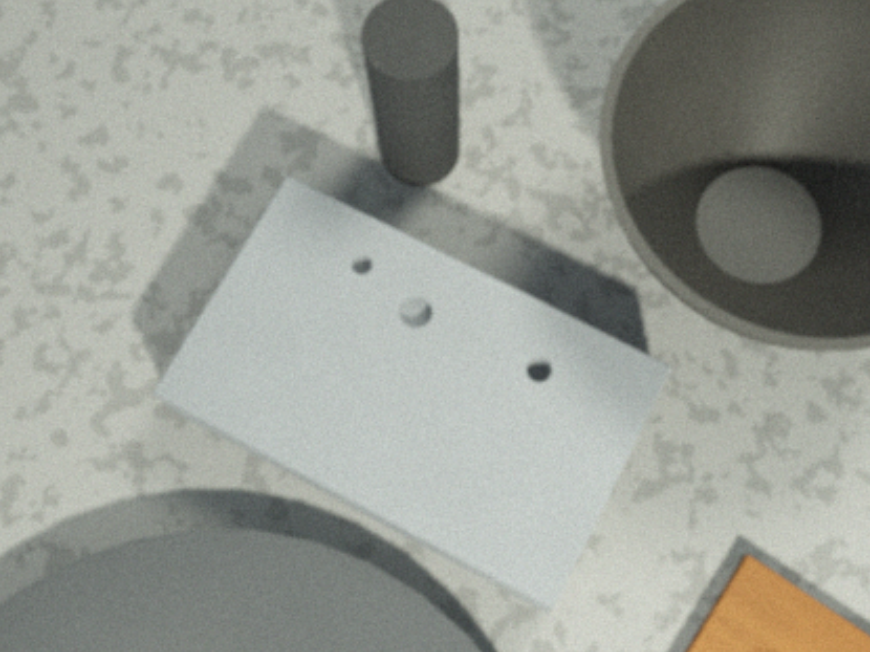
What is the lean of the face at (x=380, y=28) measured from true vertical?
90 degrees.
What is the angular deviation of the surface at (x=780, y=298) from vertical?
37 degrees.
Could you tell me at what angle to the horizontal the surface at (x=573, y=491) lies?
0 degrees.
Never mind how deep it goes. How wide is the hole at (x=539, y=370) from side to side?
9 millimetres.
